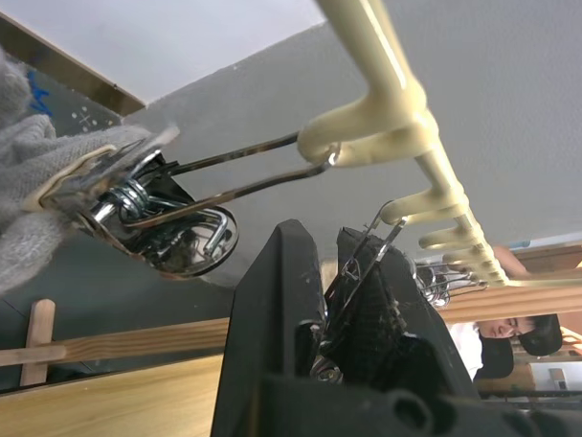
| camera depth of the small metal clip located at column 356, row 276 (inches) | 3.2 |
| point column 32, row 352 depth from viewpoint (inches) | 29.4 |
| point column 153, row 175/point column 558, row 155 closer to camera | point column 153, row 175 |
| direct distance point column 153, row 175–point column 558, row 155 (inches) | 25.8 |
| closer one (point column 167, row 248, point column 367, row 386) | point column 367, row 386 |
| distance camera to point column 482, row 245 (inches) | 7.1 |
